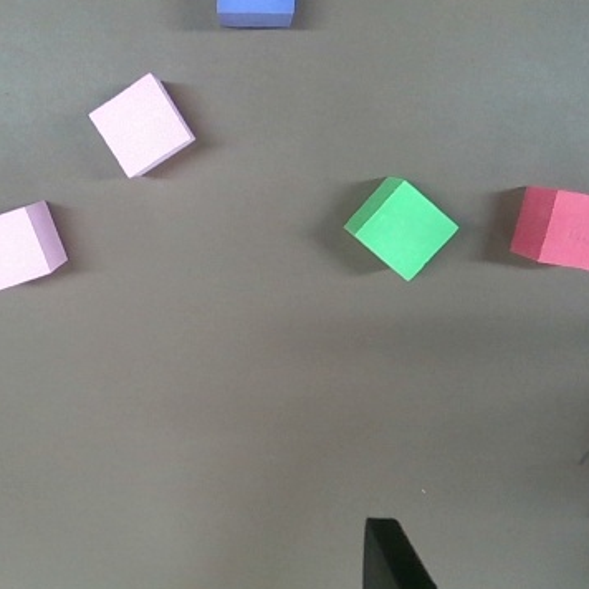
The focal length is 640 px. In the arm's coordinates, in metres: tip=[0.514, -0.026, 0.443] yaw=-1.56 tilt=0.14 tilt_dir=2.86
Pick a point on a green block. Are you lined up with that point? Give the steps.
Green block: at (399, 224)
Spot straight below the gripper: (223, 275)
Gap right in the picture ≈ 0.148 m
Gap up in the picture ≈ 0.051 m
Picture right, in the arm's axes = (cos(yaw), sin(yaw)) = (cos(-1.56), sin(-1.56)) = (0.011, -1.000)
Picture up, in the arm's axes = (-sin(yaw), cos(yaw)) = (1.000, 0.011)
Move = gap right × picture right + gap up × picture up = 0.148 × (0.011, -1.000) + 0.051 × (1.000, 0.011) = (0.053, -0.147) m
New position = tip + move = (0.514, -0.026) + (0.053, -0.147) = (0.567, -0.173) m
Length of the move = √(0.053² + (-0.147)²) = 0.156 m
Lined up (within 0.02 m)? 0.156 ≥ 0.02, so no
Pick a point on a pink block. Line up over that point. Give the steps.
Pink block: at (14, 247)
Spot straight below the gripper: (223, 275)
Gap right in the picture ≈ -0.176 m
Gap up in the picture ≈ 0.037 m
Picture right, in the arm's axes = (cos(yaw), sin(yaw)) = (cos(-1.56), sin(-1.56)) = (0.011, -1.000)
Picture up, in the arm's axes = (-sin(yaw), cos(yaw)) = (1.000, 0.011)
Move = gap right × picture right + gap up × picture up = -0.176 × (0.011, -1.000) + 0.037 × (1.000, 0.011) = (0.035, 0.176) m
New position = tip + move = (0.514, -0.026) + (0.035, 0.176) = (0.549, 0.150) m
Length of the move = √(0.035² + 0.176²) = 0.179 m
Lined up before moving (within 0.02 m)? 0.179 ≥ 0.02, so no
